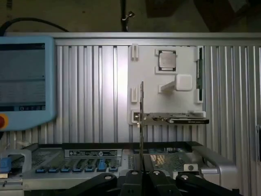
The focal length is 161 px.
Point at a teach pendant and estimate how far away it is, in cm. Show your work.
Position in the image: (24, 81)
Endpoints: (28, 36), (28, 128)
Apparent size = 128 - 36 = 92 px
Real size ~ 22.3 cm
Depth = focal length * real size / apparent size = 161 * 22.3 / 92 = 39.0 cm
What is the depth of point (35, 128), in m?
0.414
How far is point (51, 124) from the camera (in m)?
0.416
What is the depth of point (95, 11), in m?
1.297
